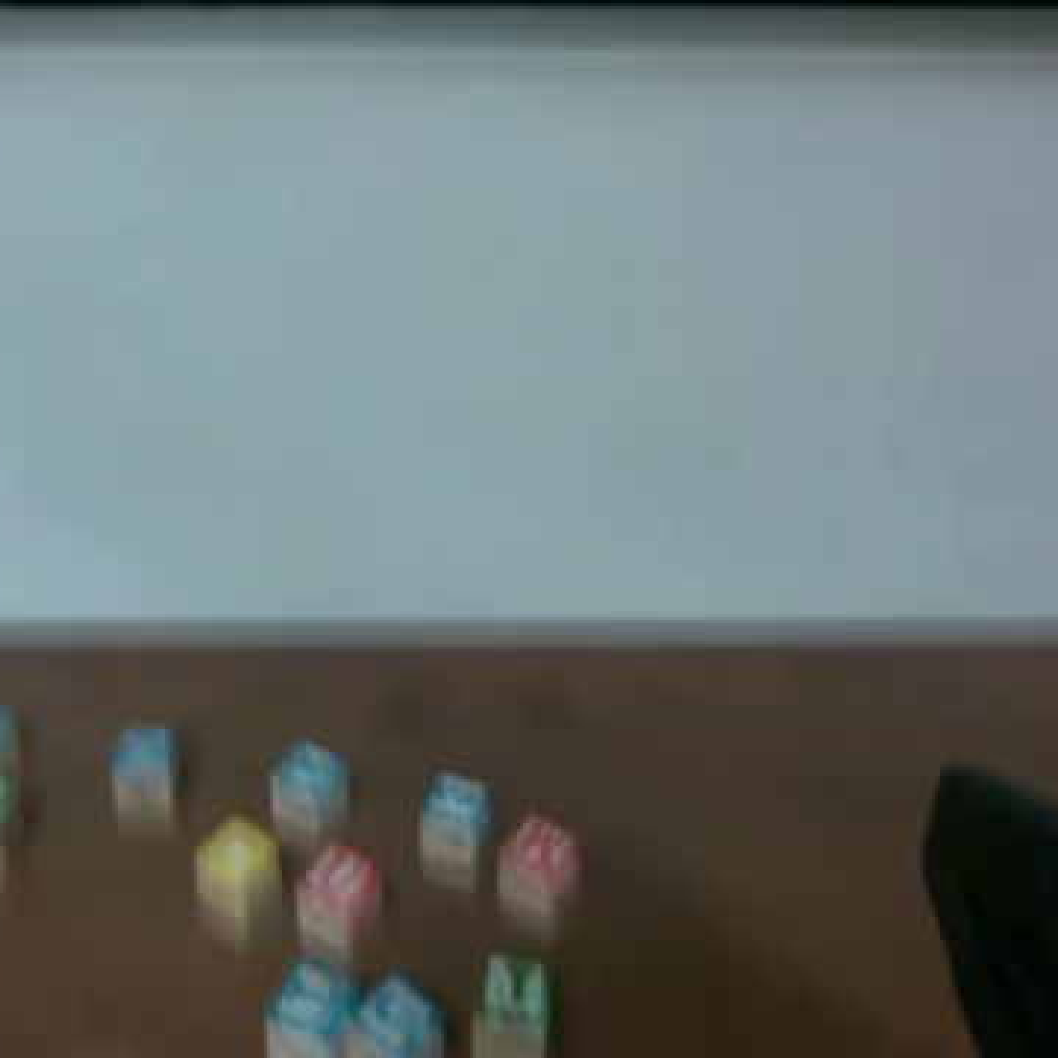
Question: Which half of the picture would contain the yellow cube @ column 236, row 856, left or right, after a flip that keeps the left and right edges where they are?
Answer: left

Question: Suppose the yellow cube @ column 236, row 856 gets bumped leftward in the photo. Does that move it toward the centre?
Answer: no

Question: Which side of centre, right or left, is the only one the block @ column 315, row 1000 is absent from?
Answer: right

